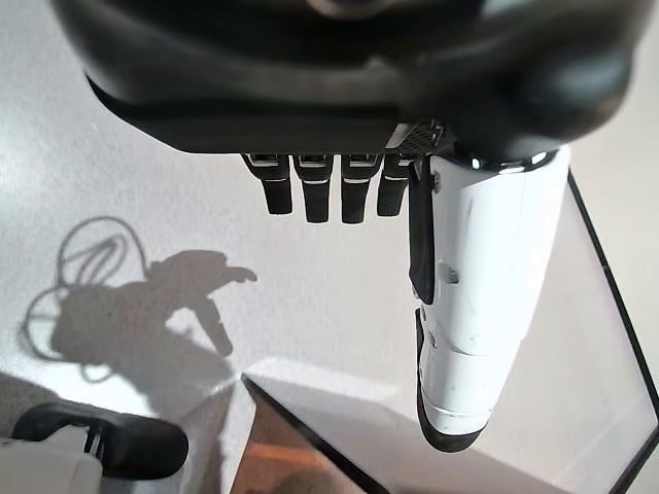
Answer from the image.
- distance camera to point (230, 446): 520 millimetres
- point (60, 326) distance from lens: 451 millimetres
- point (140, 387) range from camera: 480 millimetres
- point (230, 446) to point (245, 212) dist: 395 millimetres
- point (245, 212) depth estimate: 645 millimetres
